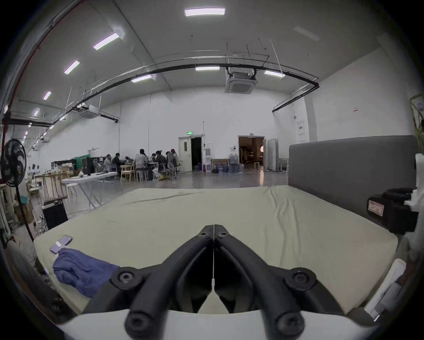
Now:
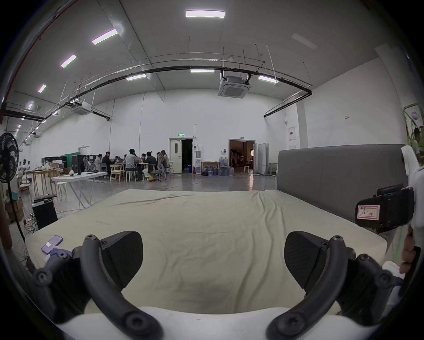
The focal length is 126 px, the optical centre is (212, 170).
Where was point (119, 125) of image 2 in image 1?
[127, 126]
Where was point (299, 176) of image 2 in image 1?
[310, 170]
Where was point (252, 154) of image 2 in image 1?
[261, 150]
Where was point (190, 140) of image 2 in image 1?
[199, 138]
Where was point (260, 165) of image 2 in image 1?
[270, 161]
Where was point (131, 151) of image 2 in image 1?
[141, 151]
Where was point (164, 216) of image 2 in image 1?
[175, 214]
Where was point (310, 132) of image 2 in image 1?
[319, 126]
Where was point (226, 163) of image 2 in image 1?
[236, 160]
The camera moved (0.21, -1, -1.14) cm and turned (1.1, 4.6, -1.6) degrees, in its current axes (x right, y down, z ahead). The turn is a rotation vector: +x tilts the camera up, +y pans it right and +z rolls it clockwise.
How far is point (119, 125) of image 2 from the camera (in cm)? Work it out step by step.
Match in image 1: (127, 126)
Lens distortion: too large to triangulate
Estimated depth ≈ 643.2 cm
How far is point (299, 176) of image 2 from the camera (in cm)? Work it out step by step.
Match in image 1: (310, 170)
Lens distortion: too large to triangulate
Estimated depth ≈ 105.9 cm
